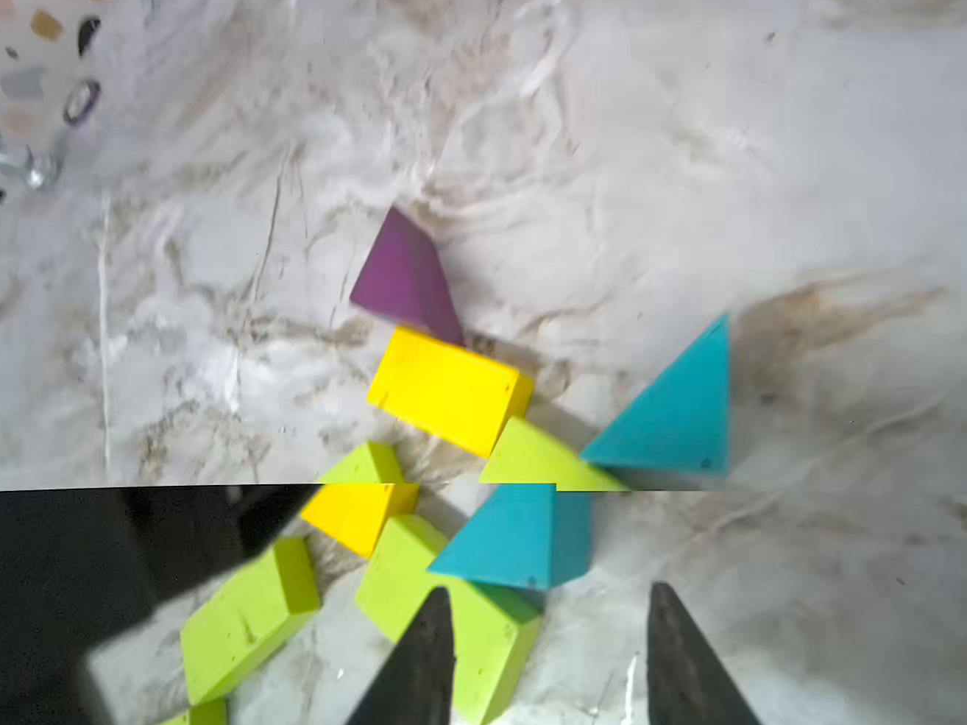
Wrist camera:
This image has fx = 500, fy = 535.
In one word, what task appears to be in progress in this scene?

Grasping

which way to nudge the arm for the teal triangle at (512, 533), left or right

left

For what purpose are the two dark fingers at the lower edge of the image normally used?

Gripping and holding objects

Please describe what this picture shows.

The picture shows colorful geometric blocks in purple, yellow, lime green and teal on a pale, marbled surface, with two dark gripper fingers at the lower edge and a visible horizontal break across the image.

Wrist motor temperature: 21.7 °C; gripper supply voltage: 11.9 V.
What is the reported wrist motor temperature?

21.7 °C

